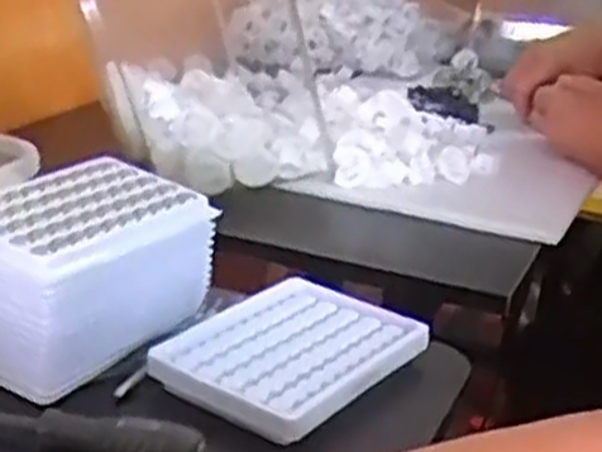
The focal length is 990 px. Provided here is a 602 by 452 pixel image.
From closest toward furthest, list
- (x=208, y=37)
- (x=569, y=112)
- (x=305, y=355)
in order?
(x=305, y=355), (x=569, y=112), (x=208, y=37)

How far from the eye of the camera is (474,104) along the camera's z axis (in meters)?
1.03

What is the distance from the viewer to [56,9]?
2.992 feet

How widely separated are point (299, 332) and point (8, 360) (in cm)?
15.6

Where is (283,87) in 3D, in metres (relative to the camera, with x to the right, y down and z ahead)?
(-0.018, -0.148, 1.059)

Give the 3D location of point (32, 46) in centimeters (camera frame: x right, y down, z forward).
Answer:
(-25.0, -16.7, 91.8)

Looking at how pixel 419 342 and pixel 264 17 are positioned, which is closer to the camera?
pixel 419 342

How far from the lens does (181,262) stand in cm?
55.1

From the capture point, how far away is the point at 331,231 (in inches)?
30.19

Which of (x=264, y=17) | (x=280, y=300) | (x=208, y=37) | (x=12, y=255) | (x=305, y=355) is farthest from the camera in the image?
(x=264, y=17)

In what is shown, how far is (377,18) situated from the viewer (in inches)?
44.05

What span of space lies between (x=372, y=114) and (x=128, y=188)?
0.34m

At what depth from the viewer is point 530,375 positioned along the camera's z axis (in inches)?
43.01

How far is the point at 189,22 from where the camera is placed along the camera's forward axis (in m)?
1.05

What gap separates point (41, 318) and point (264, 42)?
2.470ft

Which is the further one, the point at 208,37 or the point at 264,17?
the point at 264,17

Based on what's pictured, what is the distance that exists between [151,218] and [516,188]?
0.44m

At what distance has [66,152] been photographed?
3.218 feet

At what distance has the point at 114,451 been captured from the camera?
1.472 feet

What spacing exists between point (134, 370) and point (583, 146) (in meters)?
0.54

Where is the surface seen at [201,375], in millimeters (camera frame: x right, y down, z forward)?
(-51, 76, 502)

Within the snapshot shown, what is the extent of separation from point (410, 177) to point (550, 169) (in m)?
0.17

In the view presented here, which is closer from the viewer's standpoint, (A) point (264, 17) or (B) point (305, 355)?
(B) point (305, 355)
